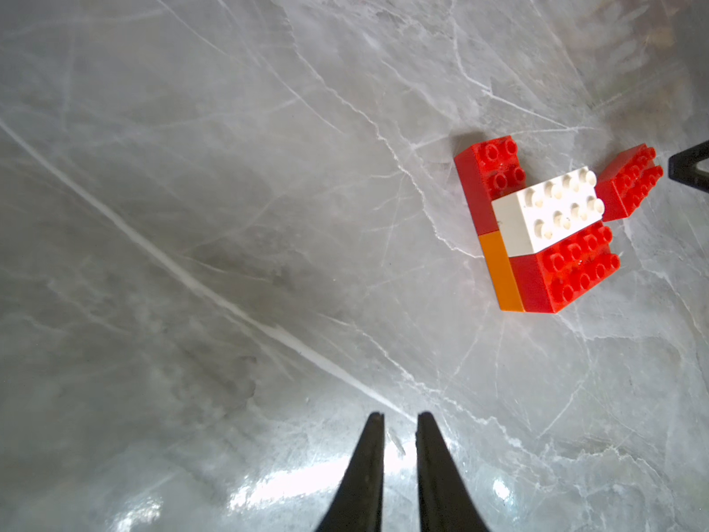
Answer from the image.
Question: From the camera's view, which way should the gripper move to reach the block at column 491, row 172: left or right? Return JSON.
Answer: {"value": "right"}

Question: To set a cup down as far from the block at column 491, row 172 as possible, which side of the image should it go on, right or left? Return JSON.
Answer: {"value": "left"}

